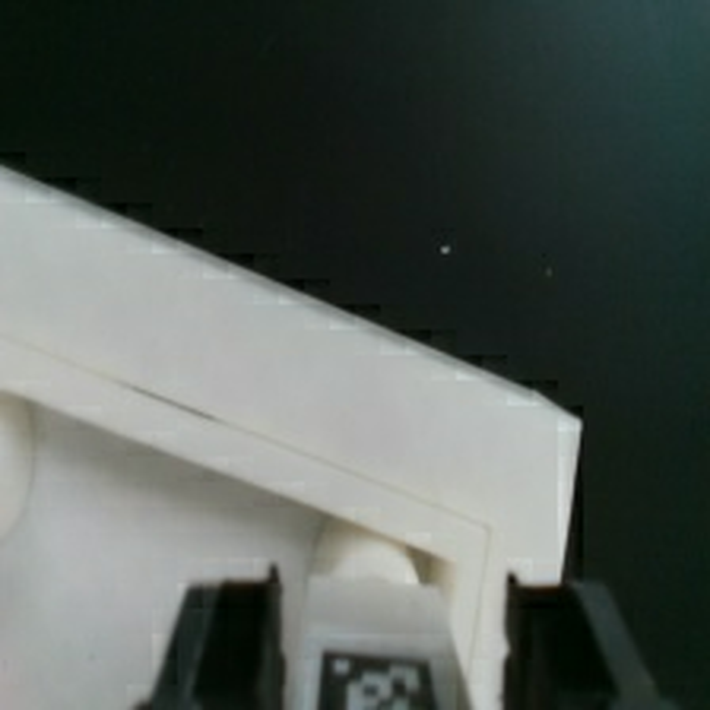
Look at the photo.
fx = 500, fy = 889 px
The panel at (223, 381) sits 12.0 centimetres from the camera.
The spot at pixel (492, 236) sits 15.3 centimetres from the camera.
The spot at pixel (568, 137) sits 15.3 centimetres from the camera.
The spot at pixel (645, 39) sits 15.4 centimetres from the camera.
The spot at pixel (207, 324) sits 11.9 centimetres from the camera.
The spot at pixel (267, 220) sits 14.7 centimetres from the camera.
